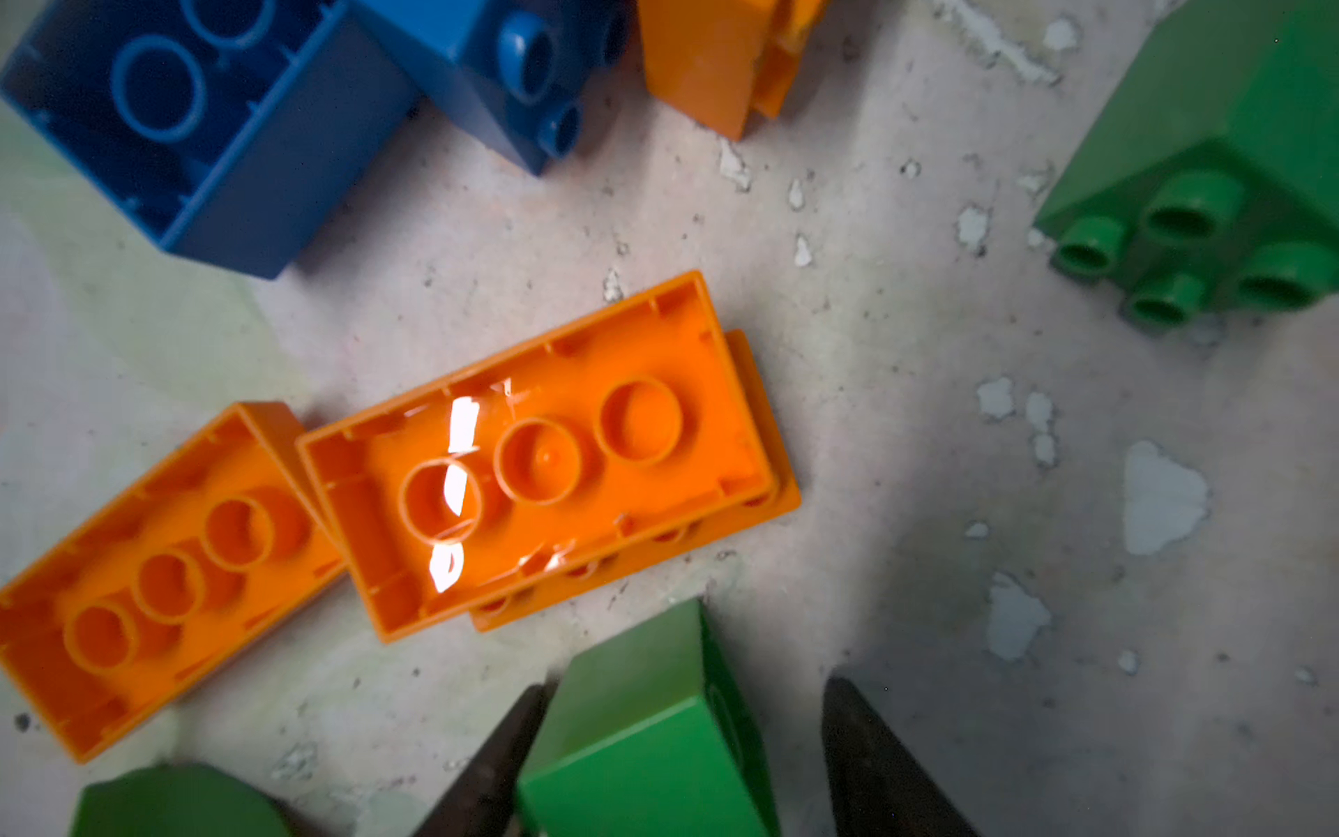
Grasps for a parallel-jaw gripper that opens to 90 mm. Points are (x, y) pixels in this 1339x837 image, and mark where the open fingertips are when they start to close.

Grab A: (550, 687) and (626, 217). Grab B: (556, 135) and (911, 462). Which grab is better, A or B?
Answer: A

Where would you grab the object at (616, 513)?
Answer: [[521, 292], [646, 626]]

